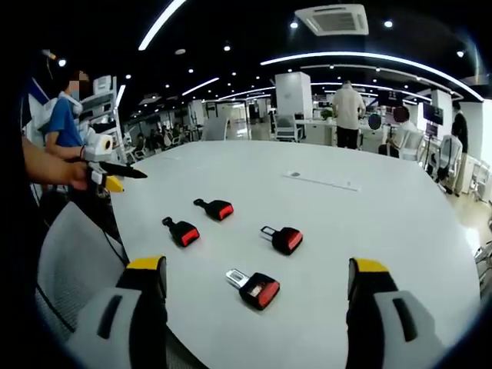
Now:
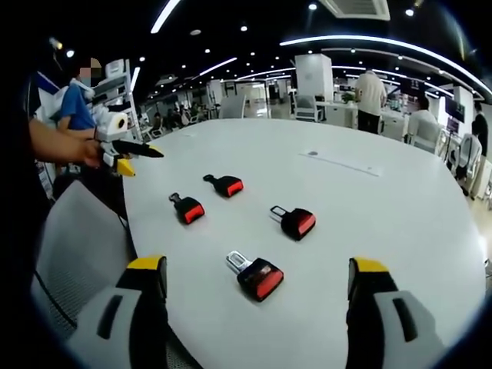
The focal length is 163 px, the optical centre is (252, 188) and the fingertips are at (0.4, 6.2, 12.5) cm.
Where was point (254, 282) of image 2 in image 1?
[255, 294]
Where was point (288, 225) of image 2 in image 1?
[278, 243]
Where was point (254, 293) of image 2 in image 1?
[255, 303]
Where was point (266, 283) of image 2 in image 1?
[265, 293]
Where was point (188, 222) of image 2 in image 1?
[185, 245]
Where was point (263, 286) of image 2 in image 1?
[263, 296]
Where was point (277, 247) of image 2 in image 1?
[269, 262]
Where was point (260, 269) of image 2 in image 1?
[259, 281]
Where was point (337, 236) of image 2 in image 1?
[324, 249]
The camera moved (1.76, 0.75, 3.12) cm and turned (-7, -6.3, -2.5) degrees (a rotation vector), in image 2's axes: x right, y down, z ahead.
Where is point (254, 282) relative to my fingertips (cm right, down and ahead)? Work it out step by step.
Same point in image 1: (255, 294)
Lens distortion: significant, but it mostly cancels in the depth
With the camera's turn undone = (255, 294) rotated by (7, 6.3, 2.5) degrees = (268, 269)
Parallax in x = 268 - 254 = 14 px
Pixels from centre = 268 - 252 = 16 px
Depth = (focal length × move right - pixels from centre × move ahead) / parallax = (163 × 1.76 - 16 × 3.12) / 14 = (286.88 - 49.92) / 14 = 236.96 / 14 = 16.9 cm
Right of the camera ≈ 0.3 cm
Down from the camera ≈ 11.2 cm
Offset = (right, down, depth) - fingertips = (0.3, 11.2, 16.9) - (0.4, 6.2, 12.5) = (-0.1, 5.0, 4.4) cm
Between the fingers? no
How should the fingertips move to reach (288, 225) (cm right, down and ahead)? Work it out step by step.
Same point in image 1: (278, 243)
Lens distortion: small
With the camera's turn undone = (278, 243) rotated by (7, 6.3, 2.5) degrees = (294, 224)
Parallax in x = 294 - 288 = 6 px, too small to triangulate
Estimated depth ≈ 26.0 cm
Right of the camera ≈ 6.1 cm
Down from the camera ≈ 6.2 cm
Offset = (right, down, depth) - fingertips = (6.1, 6.2, 26.0) - (0.4, 6.2, 12.5) = (5.7, 0.0, 13.5) cm
Between the fingers? no
